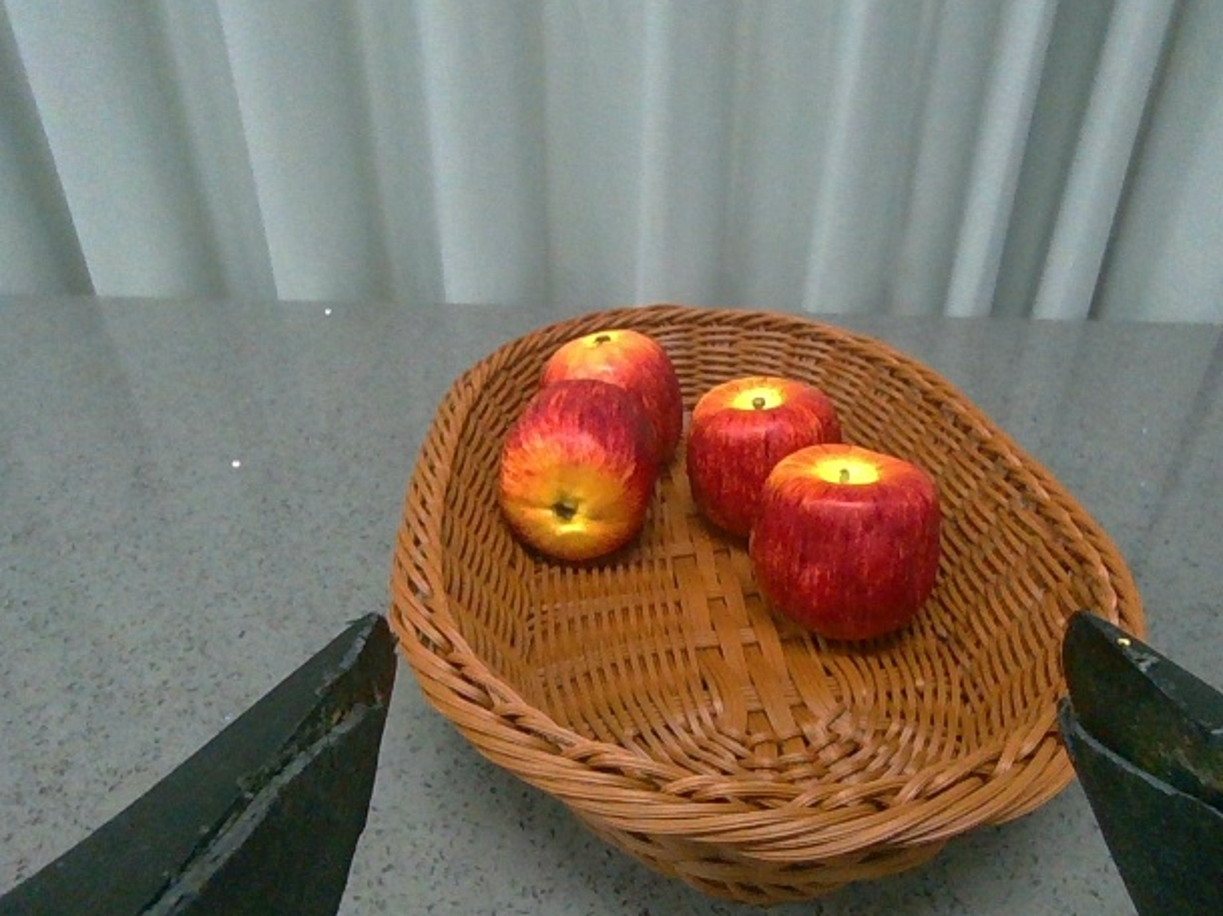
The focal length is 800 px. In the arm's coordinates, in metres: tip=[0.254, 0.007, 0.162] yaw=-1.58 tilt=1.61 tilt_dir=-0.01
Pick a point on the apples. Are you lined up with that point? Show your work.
Apples: at (844, 539)
Going straight down, the gripper lands: below the image
Gap right in the image ≈ 0.063 m
Gap up in the image ≈ 0.149 m
Image right, in the arm's axes = (cos(yaw), sin(yaw)) = (cos(-1.58), sin(-1.58)) = (-0.009, -1.000)
Image up, in the arm's axes = (-sin(yaw), cos(yaw)) = (1.000, -0.009)
Move = gap right × image right + gap up × image up = 0.063 × (-0.009, -1.000) + 0.149 × (1.000, -0.009) = (0.148, -0.064) m
Goal = tip + move = (0.254, 0.007) + (0.148, -0.064) = (0.402, -0.057) m
Length of the move = √(0.148² + (-0.064)²) = 0.161 m
Lined up (within 0.02 m)? 0.161 ≥ 0.02, so no
